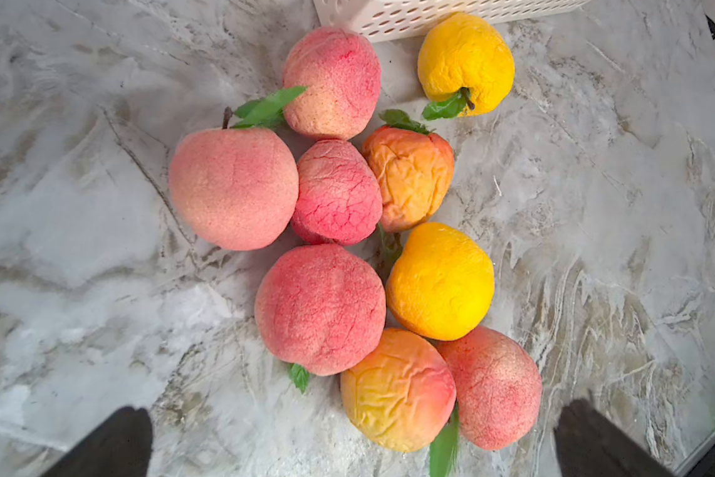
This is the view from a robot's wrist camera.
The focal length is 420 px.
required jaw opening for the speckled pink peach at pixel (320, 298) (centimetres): 7
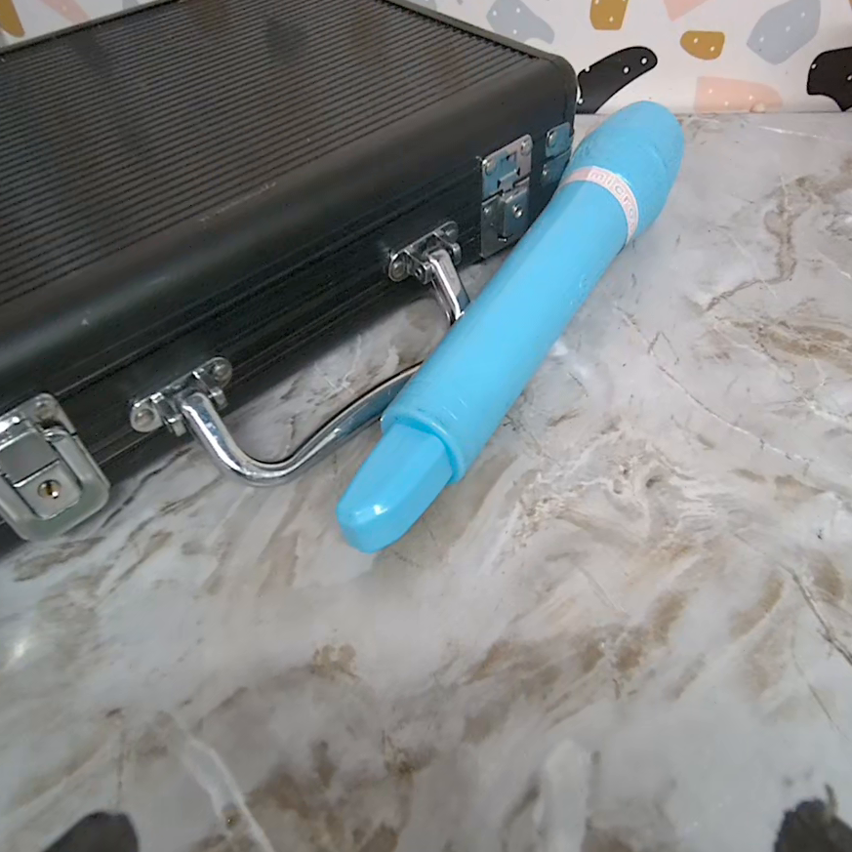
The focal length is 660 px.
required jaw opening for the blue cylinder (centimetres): 3
